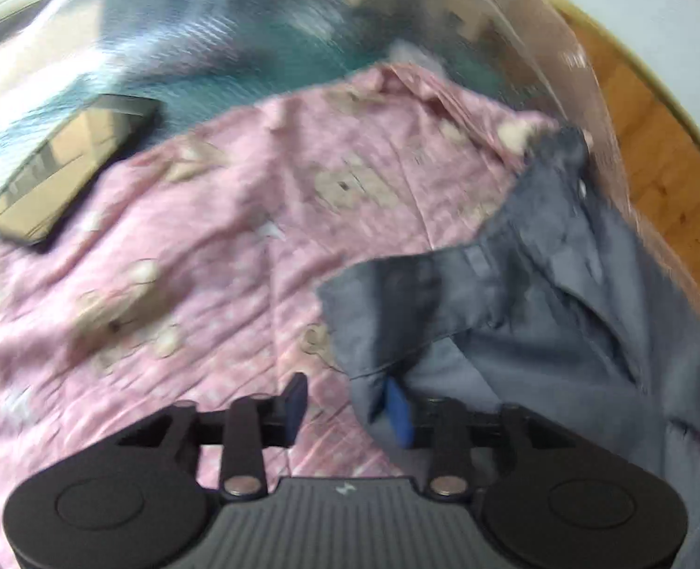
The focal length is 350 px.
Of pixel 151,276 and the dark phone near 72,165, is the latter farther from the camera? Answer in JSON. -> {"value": true}
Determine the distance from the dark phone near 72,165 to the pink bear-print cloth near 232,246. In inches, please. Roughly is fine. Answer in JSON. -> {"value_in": 6}
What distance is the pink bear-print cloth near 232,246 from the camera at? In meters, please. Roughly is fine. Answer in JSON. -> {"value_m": 0.19}
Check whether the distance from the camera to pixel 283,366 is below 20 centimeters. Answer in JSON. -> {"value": true}
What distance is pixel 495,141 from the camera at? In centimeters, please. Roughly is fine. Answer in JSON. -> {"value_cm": 35}
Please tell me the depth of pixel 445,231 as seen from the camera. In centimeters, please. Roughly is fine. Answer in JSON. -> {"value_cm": 26}
